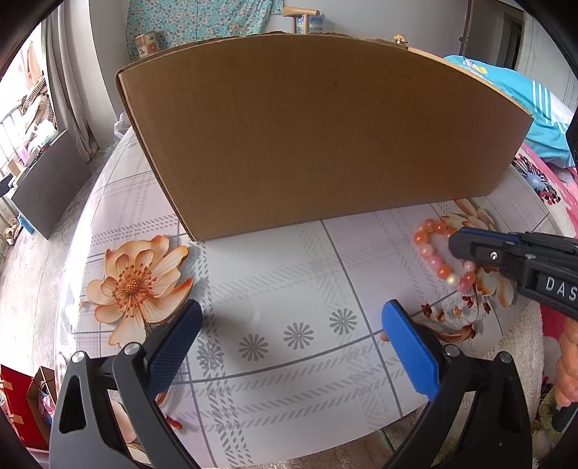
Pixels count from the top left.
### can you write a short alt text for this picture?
a black gripper reaches over a flower-patterned surface with a beaded loop on it and a big brown box-like object behind.

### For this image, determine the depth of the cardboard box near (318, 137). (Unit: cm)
9.1 centimetres

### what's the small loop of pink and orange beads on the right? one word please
bracelet

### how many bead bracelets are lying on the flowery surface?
there's one bead bracelet.

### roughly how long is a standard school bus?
around 10 to 14 metres

